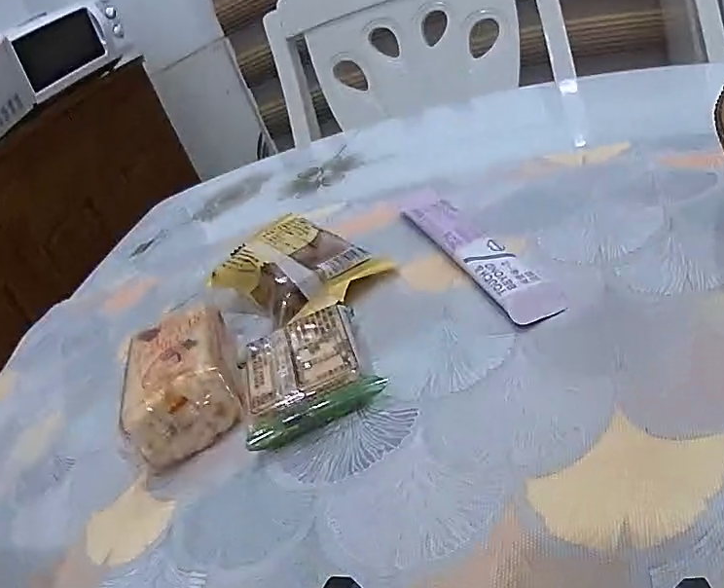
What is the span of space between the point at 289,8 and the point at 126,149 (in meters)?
1.107

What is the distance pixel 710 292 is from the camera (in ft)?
0.617

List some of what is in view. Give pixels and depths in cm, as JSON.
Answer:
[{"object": "lilac sachet", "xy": [488, 267], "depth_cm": 24.8}]

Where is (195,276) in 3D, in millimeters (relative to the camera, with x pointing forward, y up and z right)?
(392, 15, -111)

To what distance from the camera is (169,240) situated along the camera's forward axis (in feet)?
1.829

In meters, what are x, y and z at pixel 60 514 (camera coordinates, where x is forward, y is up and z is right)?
(0.252, -0.093, -0.151)

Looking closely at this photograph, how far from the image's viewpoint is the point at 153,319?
372 millimetres

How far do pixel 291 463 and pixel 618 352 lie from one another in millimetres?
120

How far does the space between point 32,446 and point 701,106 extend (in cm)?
49.1

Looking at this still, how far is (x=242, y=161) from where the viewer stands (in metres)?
2.023

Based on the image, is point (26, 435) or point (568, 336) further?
point (26, 435)

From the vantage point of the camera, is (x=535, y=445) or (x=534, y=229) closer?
(x=535, y=445)

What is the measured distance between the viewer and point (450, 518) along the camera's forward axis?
0.160 m

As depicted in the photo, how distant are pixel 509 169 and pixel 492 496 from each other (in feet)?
0.816

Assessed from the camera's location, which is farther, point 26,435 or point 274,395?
point 26,435

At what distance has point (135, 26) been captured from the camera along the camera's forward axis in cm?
177.7

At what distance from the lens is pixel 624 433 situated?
0.157m

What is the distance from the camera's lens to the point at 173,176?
6.012ft
